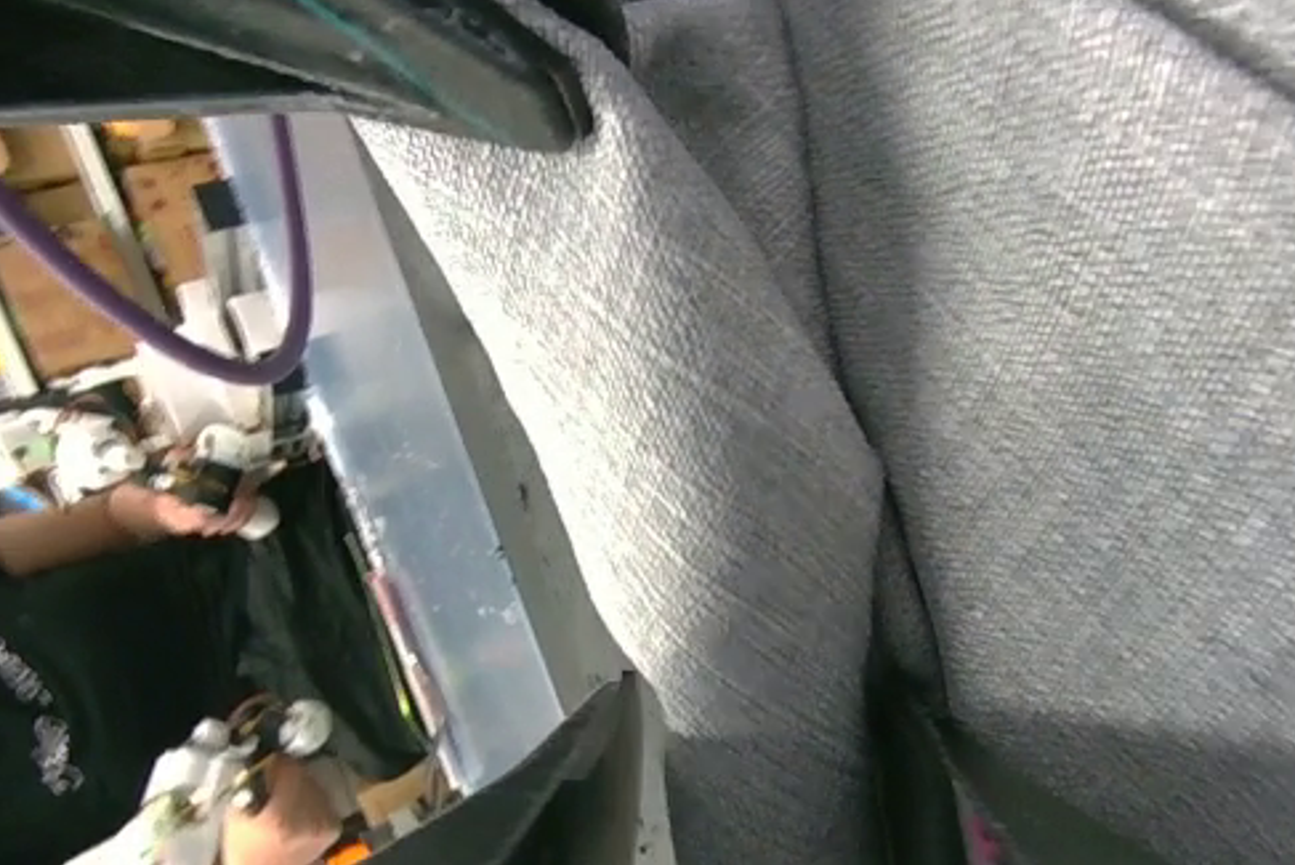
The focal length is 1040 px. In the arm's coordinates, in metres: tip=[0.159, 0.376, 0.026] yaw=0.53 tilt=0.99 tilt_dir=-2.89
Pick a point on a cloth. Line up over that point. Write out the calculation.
Cloth: at (1091, 323)
Spot straight below the gripper: (873, 656)
Offset right in the image: about 0.030 m
Offset up in the image: about 0.065 m
Image right, in the arm's axes = (cos(yaw), sin(yaw)) = (cos(0.53), sin(0.53)) = (0.863, 0.506)
Image up, in the arm's axes = (-sin(yaw), cos(yaw)) = (-0.506, 0.863)
Move = offset right * image right + offset up * image up = 0.030 * (0.863, 0.506) + 0.065 * (-0.506, 0.863) = (-0.007, 0.071) m
Target = tip + move = (0.159, 0.376) + (-0.007, 0.071) = (0.152, 0.447) m
Length of the move = sqrt((-0.007)^2 + 0.071^2) = 0.071 m
Lined up before the move (within 0.02 m)? 0.071 >= 0.02, so no
